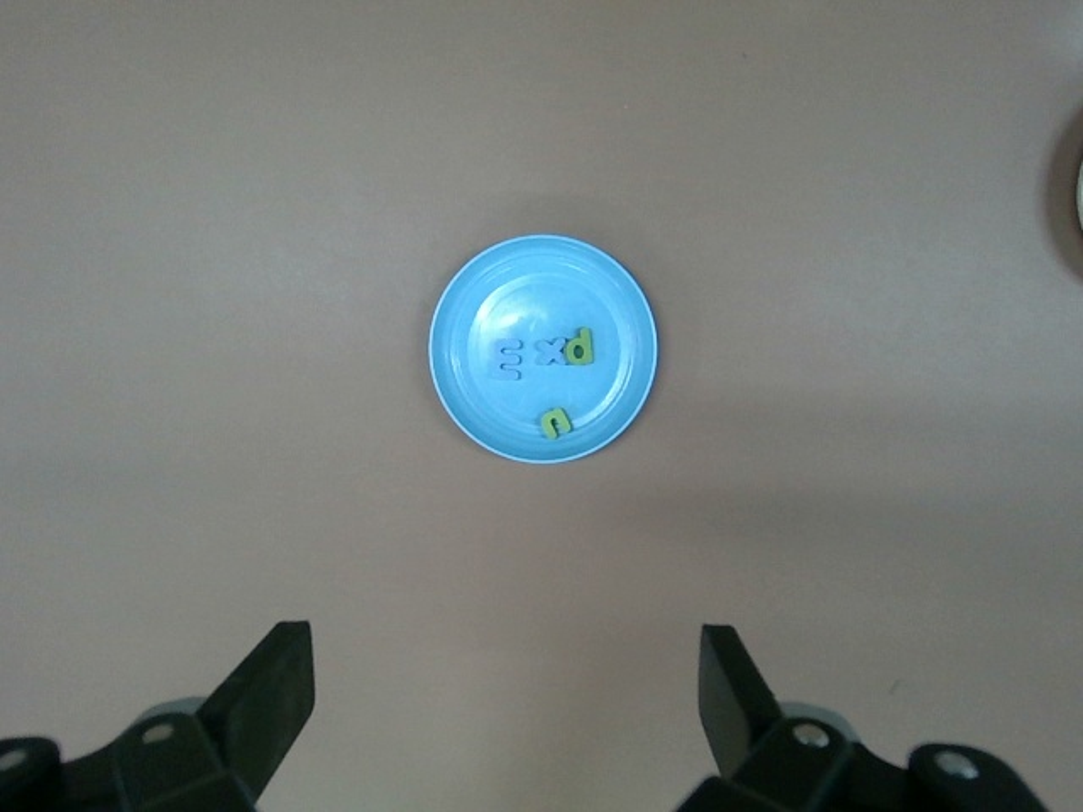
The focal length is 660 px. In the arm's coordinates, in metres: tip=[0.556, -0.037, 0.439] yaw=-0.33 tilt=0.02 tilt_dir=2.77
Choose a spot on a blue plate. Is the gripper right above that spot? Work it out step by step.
Blue plate: at (544, 339)
Spot straight below the gripper: (546, 440)
Gap right in the picture ≈ 0.001 m
Gap up in the picture ≈ 0.091 m
Picture right, in the arm's axes = (cos(yaw), sin(yaw)) = (cos(-0.33), sin(-0.33)) = (0.946, -0.324)
Picture up, in the arm's axes = (-sin(yaw), cos(yaw)) = (0.324, 0.946)
Move = gap right × picture right + gap up × picture up = 0.001 × (0.946, -0.324) + 0.091 × (0.324, 0.946) = (0.030, 0.086) m
New position = tip + move = (0.556, -0.037) + (0.030, 0.086) = (0.586, 0.049) m
Distance to move = √(0.030² + 0.086²) = 0.091 m
Lined up (within 0.02 m)? 0.091 ≥ 0.02, so no
